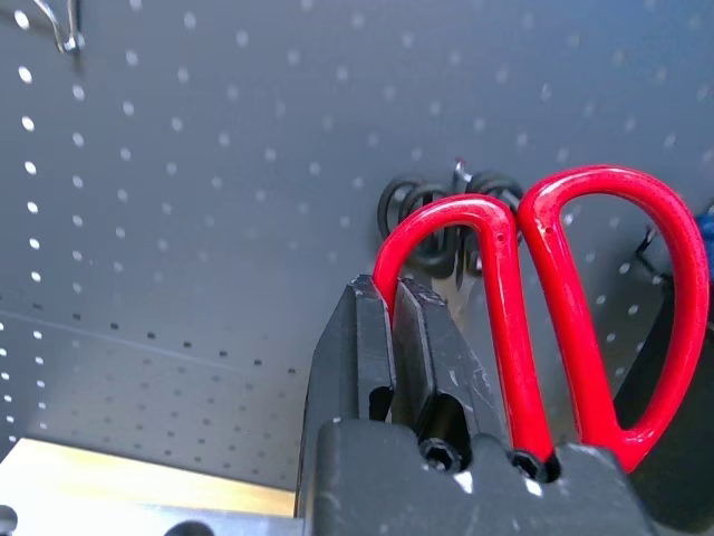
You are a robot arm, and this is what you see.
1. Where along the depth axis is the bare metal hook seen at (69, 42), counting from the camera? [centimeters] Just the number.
19.8
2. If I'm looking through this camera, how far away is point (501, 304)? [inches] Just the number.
4.2
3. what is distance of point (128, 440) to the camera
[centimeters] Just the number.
34.5
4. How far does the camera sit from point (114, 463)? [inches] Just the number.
13.9
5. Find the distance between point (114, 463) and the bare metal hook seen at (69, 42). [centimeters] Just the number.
30.8
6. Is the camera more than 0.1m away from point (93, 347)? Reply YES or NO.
YES
